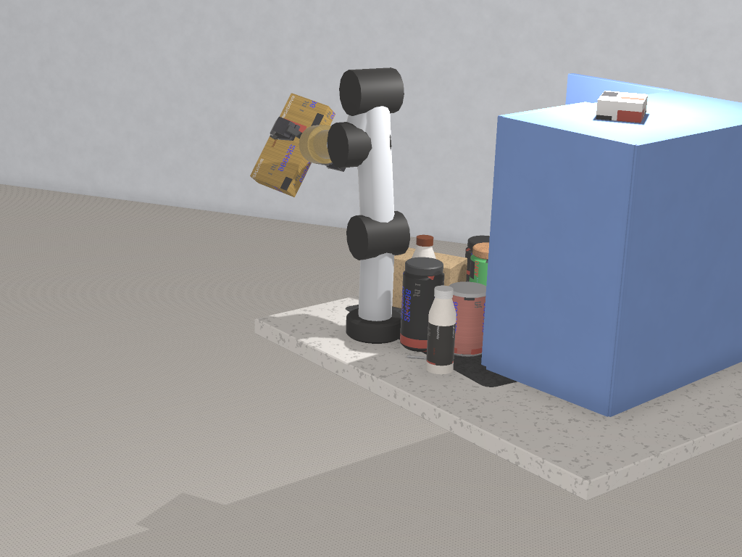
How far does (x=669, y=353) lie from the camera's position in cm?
205.1

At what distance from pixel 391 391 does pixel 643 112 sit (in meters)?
0.583

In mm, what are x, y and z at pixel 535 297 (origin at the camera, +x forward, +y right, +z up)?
(2037, 255, -30)

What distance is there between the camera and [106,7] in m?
5.341

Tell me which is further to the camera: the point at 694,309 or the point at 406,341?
the point at 406,341

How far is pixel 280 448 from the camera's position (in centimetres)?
330.4

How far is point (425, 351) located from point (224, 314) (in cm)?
211.0

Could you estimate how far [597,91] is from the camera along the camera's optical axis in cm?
242.0

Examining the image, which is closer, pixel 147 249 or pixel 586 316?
pixel 586 316

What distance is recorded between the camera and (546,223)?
1.994 m

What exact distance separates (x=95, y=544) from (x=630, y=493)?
125.3cm

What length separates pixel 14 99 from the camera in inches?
220.70

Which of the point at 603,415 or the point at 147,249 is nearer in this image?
the point at 603,415

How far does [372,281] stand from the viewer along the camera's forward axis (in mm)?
2223

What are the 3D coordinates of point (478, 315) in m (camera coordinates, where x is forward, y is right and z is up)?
(2.173, 0.178, -0.062)

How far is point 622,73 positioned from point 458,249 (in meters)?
0.901

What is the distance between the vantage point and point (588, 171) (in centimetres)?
191.8
